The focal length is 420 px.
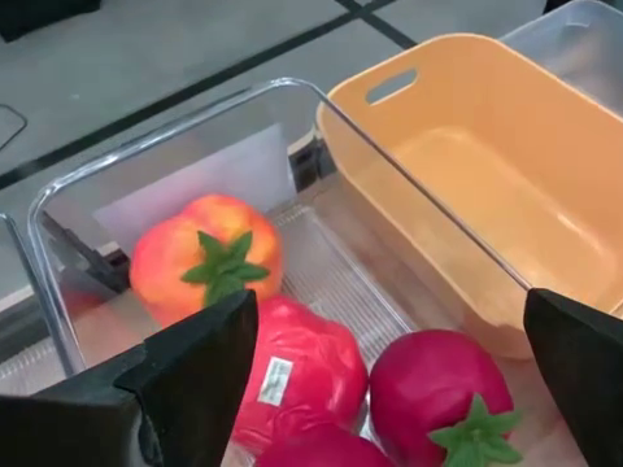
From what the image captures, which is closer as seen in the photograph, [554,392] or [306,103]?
[554,392]

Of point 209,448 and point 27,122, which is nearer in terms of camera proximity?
point 209,448

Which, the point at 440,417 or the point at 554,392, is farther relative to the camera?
the point at 440,417

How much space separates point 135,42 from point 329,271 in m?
2.046

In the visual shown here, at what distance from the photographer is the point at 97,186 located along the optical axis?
0.224 m

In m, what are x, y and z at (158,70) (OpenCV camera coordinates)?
(-0.629, -0.679, 1.821)

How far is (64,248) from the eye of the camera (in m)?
0.245

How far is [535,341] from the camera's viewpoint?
0.097 metres

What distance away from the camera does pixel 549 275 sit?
0.263m

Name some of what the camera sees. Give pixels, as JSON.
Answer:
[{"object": "clear ribbed plastic bin", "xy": [164, 190]}]

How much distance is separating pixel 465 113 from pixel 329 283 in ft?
0.566

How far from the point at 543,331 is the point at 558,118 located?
22.2 centimetres

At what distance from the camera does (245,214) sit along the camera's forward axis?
23.3 cm

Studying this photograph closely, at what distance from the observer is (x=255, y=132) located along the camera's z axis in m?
0.254

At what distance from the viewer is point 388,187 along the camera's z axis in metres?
0.316

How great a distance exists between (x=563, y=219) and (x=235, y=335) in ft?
0.904

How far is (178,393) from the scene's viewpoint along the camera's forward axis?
0.233ft

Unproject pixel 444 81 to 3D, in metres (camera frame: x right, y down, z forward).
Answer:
(0.100, -0.114, 0.306)
